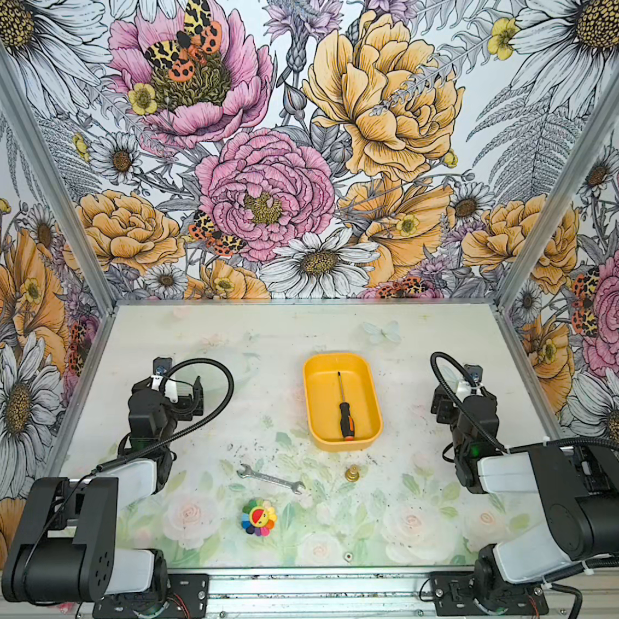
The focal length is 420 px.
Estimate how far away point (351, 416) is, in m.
0.975
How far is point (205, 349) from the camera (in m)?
1.125
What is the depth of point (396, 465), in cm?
92.9
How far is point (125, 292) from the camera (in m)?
1.257
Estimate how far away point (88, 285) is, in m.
1.172
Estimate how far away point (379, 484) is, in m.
0.910
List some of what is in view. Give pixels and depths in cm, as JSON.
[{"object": "orange black handled screwdriver", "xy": [348, 427], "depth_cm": 94.5}, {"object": "rainbow flower toy", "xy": [257, 514], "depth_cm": 83.4}, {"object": "silver metal wrench", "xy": [247, 473], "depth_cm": 90.4}, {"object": "yellow plastic bin", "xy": [360, 384], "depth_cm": 105.6}]
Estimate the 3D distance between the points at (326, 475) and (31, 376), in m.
0.682
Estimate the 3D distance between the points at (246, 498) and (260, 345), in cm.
41.5
